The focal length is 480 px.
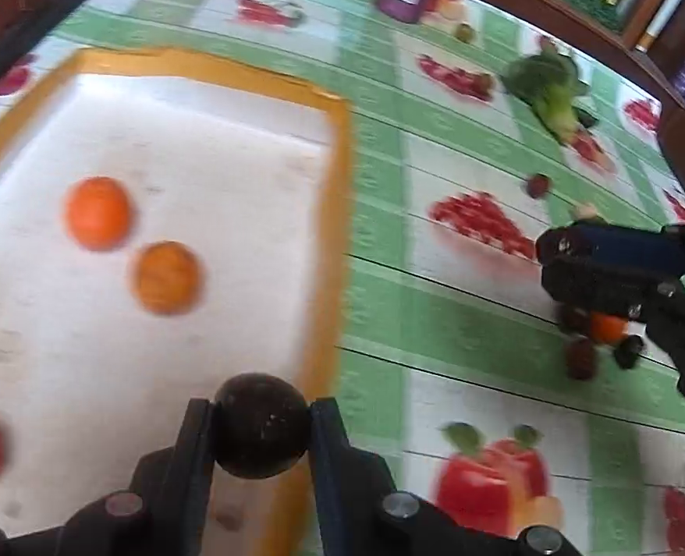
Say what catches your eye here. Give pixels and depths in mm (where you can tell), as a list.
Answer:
- dark round plum (261,430): 106 mm
- yellow-rimmed white tray (333,236)

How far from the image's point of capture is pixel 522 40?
0.582 meters

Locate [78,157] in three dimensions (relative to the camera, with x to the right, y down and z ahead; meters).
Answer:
(-0.147, -0.070, 0.236)

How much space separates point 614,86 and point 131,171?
0.699m

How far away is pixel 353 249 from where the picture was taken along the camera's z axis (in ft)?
0.884

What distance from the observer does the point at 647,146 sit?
1.997 feet

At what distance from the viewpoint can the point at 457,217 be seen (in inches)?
12.58

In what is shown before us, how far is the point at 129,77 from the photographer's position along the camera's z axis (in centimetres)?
26.8

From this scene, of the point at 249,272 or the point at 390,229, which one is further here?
the point at 390,229

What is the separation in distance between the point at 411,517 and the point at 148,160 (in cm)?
24.2

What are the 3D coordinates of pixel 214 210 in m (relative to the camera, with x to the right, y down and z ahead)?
(-0.068, -0.037, 0.248)

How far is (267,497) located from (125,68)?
0.860ft

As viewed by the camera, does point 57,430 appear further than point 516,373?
No

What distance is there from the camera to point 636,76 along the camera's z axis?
1.227m

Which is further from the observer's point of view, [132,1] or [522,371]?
[132,1]

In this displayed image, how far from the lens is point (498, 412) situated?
244 mm

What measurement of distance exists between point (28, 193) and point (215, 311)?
0.123m

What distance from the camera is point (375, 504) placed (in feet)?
0.261
